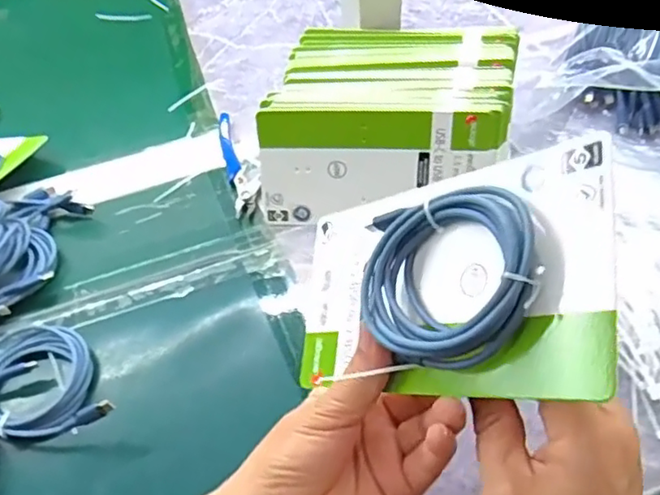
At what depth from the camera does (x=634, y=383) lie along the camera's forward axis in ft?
1.33

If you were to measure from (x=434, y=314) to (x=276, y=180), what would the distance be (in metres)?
0.26

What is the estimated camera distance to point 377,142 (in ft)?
1.56

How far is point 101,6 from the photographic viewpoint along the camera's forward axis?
77.5cm

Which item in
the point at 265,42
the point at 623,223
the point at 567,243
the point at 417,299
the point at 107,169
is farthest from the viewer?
the point at 265,42

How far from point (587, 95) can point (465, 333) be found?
0.42 meters

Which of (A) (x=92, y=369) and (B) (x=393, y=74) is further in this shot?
(B) (x=393, y=74)

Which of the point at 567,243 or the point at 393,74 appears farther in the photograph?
the point at 393,74

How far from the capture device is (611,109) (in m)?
0.57

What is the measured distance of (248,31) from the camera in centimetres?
72.1

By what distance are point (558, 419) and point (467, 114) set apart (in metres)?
0.28

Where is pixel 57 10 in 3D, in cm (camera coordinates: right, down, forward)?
(-35.2, -30.6, 78.3)

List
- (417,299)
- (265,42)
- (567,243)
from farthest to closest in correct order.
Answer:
(265,42)
(417,299)
(567,243)

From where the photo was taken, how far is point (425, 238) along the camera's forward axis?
28.7 cm

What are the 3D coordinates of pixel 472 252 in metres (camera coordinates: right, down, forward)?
(0.063, 0.002, 0.266)

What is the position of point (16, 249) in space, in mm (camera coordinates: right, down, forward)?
(-253, 2, 491)

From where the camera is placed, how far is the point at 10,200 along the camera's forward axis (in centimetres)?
54.7

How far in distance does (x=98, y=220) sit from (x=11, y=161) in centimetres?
10.4

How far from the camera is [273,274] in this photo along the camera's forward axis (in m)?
0.49

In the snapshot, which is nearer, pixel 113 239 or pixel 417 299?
pixel 417 299

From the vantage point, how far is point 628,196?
49.6 cm

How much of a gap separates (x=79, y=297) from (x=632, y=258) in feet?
1.43

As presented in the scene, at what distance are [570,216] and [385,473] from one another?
15.0 centimetres
